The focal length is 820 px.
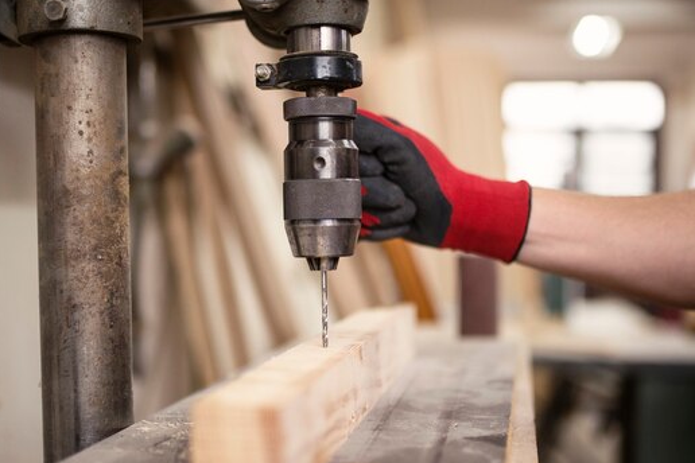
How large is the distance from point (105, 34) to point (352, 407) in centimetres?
43

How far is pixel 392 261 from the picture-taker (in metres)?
2.40

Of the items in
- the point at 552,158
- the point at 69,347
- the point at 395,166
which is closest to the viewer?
the point at 69,347

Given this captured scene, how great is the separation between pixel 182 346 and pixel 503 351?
37.9 inches

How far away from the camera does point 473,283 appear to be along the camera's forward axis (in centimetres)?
188

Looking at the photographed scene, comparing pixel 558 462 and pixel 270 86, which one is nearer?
pixel 270 86

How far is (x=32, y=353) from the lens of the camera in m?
1.21

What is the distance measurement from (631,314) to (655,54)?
646 centimetres

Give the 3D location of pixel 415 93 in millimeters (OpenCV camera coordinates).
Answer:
(237, -481, 2862)

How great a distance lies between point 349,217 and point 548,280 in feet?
9.72

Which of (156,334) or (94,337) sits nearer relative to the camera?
(94,337)

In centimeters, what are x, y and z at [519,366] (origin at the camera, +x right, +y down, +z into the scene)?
(27, 21, 129)

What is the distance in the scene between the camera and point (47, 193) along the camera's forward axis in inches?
30.2

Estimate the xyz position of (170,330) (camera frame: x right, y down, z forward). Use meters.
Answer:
(-0.45, 0.25, 2.06)

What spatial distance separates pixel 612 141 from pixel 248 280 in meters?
8.79

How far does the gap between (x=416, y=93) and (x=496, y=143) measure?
0.53 m

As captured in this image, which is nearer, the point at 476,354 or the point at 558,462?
the point at 476,354

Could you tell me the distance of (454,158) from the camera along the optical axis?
3.21 meters

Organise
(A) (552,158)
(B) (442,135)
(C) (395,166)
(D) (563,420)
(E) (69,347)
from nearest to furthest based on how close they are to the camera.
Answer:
1. (E) (69,347)
2. (C) (395,166)
3. (B) (442,135)
4. (D) (563,420)
5. (A) (552,158)

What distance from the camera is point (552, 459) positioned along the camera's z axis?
441 centimetres

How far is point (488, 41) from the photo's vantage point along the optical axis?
853cm

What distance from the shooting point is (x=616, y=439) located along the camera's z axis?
15.6ft

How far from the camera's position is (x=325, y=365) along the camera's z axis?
723 mm
